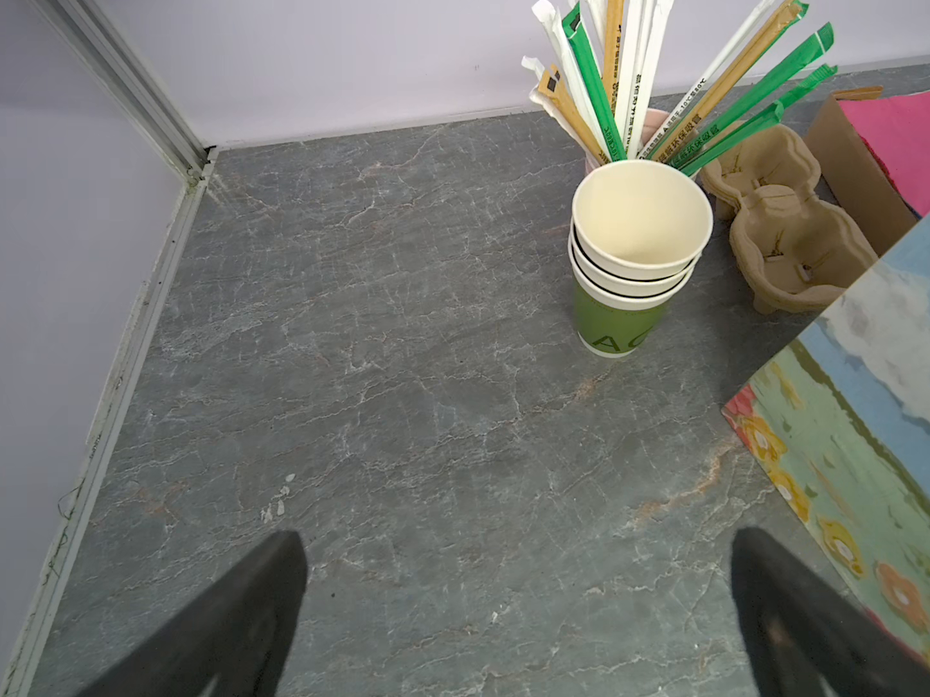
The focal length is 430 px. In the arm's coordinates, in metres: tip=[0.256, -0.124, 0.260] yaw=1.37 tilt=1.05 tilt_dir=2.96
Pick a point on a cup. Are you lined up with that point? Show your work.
Cup: at (613, 318)
Going straight down, the gripper lands at: (521, 600)
Offset right in the image ≈ 0.073 m
Offset up in the image ≈ 0.161 m
Image right, in the arm's axes = (cos(yaw), sin(yaw)) = (cos(1.37), sin(1.37)) = (0.199, 0.980)
Image up, in the arm's axes = (-sin(yaw), cos(yaw)) = (-0.980, 0.199)
Move = offset right * image right + offset up * image up = 0.073 * (0.199, 0.980) + 0.161 * (-0.980, 0.199) = (-0.143, 0.104) m
Target = tip + move = (0.256, -0.124) + (-0.143, 0.104) = (0.113, -0.020) m
Length of the move = sqrt((-0.143)^2 + 0.104^2) = 0.177 m
Lined up (within 0.02 m)? 0.177 >= 0.02, so no
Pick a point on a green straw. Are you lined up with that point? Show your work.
Green straw: at (579, 40)
Going straight down, the gripper lands at: (521, 600)
Offset right in the image ≈ 0.044 m
Offset up in the image ≈ 0.251 m
Image right, in the arm's axes = (cos(yaw), sin(yaw)) = (cos(1.37), sin(1.37)) = (0.199, 0.980)
Image up, in the arm's axes = (-sin(yaw), cos(yaw)) = (-0.980, 0.199)
Move = offset right * image right + offset up * image up = 0.044 * (0.199, 0.980) + 0.251 * (-0.980, 0.199) = (-0.237, 0.093) m
Target = tip + move = (0.256, -0.124) + (-0.237, 0.093) = (0.019, -0.031) m
Length of the move = sqrt((-0.237)^2 + 0.093^2) = 0.255 m
Lined up (within 0.02 m)? 0.255 >= 0.02, so no
